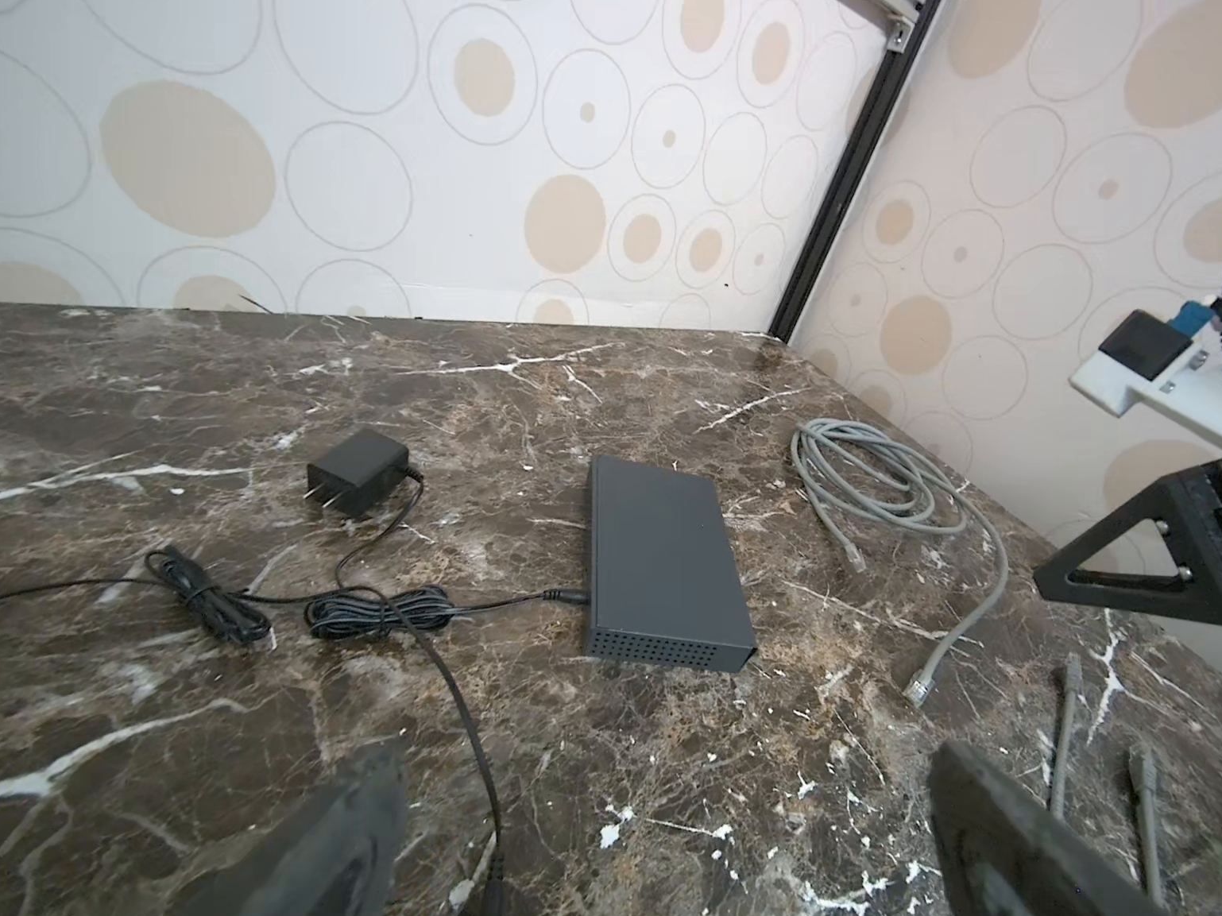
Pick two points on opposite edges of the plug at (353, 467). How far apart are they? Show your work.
Actual span ≈ 4.2 cm
Opposite edges: (339, 443), (375, 504)
Span in pixels = √((375 − 339)² + (504 − 443)²) = 71 px
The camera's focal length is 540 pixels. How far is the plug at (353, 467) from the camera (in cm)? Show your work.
Depth = focal length × actual span / span in pixels = 540 × 4.2 / 71 = 31.9 cm
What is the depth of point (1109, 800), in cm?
35.1
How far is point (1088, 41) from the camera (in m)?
0.589
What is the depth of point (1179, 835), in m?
0.347
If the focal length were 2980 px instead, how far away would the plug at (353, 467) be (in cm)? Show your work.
Depth = focal length × actual span / span in pixels = 2980 × 4.2 / 71 = 176.3 cm
